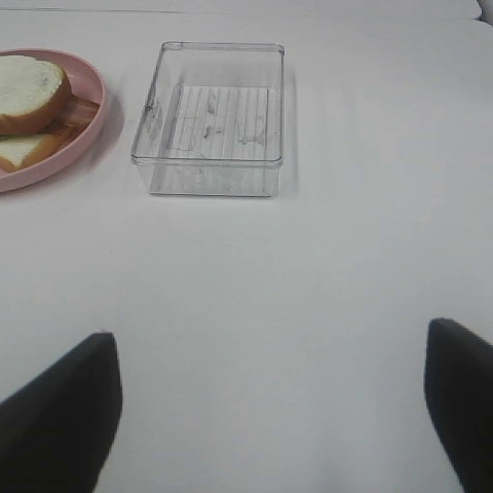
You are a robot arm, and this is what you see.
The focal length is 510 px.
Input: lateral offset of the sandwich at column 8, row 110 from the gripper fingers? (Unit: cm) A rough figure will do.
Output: left 23
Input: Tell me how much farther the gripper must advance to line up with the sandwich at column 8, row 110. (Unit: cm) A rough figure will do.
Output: 39
